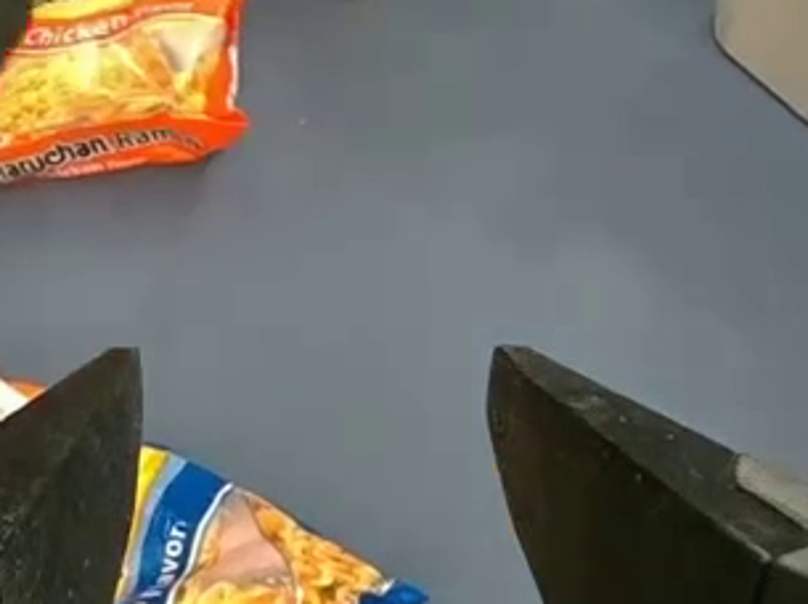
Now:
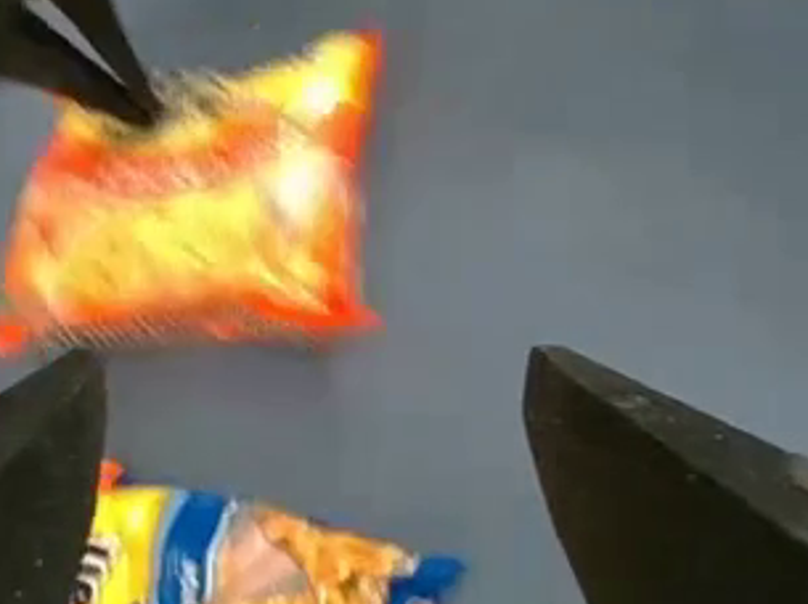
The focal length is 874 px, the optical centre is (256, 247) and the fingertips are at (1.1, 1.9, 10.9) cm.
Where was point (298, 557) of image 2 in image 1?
[285, 553]
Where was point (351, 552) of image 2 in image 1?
[333, 561]
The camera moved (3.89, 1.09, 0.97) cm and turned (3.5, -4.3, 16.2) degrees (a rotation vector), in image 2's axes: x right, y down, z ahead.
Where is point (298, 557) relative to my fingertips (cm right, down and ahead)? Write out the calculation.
Same point in image 1: (285, 553)
Lens distortion: small
With the camera's turn undone = (285, 553) rotated by (-3.5, 4.3, -16.2) degrees = (446, 586)
Shift in x = 446 - 298 = 148 px
Pixels from centre = 446 - 256 = 190 px
Depth = (focal length * move right - pixels from centre * move ahead) / shift = (874 * 3.89 - 190 * 0.97) / 148 = (3399.86 - 184.3) / 148 = 3215.56 / 148 = 21.7 cm
Right of the camera = (x - centre x) * depth / focal length = (298 - 256) * 21.7 / 874 = 1.0 cm
Down from the camera = (y - centre y) * depth / focal length = (557 - 247) * 21.7 / 874 = 7.7 cm
Offset = (right, down, depth) - fingertips = (1.0, 7.7, 21.7) - (1.1, 1.9, 10.9) = (-0.1, 5.8, 10.8) cm
Would the fingertips close on that exact spot? no
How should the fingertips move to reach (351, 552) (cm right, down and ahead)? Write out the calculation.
Same point in image 1: (333, 561)
Lens distortion: small
With the camera's turn undone = (333, 561) rotated by (-3.5, 4.3, -16.2) degrees = (497, 582)
Shift in x = 497 - 351 = 146 px
Pixels from centre = 497 - 256 = 241 px
Depth = (focal length * move right - pixels from centre * move ahead) / shift = (874 * 3.89 - 241 * 0.97) / 146 = (3399.86 - 233.77) / 146 = 3166.09 / 146 = 21.7 cm
Right of the camera = (x - centre x) * depth / focal length = (351 - 256) * 21.7 / 874 = 2.4 cm
Down from the camera = (y - centre y) * depth / focal length = (552 - 247) * 21.7 / 874 = 7.6 cm
Offset = (right, down, depth) - fingertips = (2.4, 7.6, 21.7) - (1.1, 1.9, 10.9) = (1.3, 5.7, 10.8) cm
Would the fingertips close on that exact spot? no
